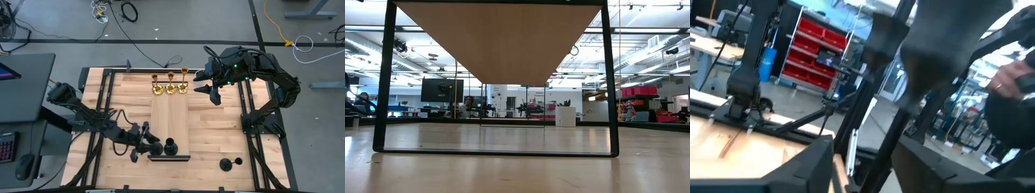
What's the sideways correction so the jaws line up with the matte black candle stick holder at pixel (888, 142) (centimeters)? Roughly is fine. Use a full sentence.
Taken left-right from the claw, the matte black candle stick holder at pixel (888, 142) is located 1 centimeter to the right.
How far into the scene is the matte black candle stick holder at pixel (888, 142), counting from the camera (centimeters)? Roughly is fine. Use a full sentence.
The camera is separated from the matte black candle stick holder at pixel (888, 142) by 10 centimeters.
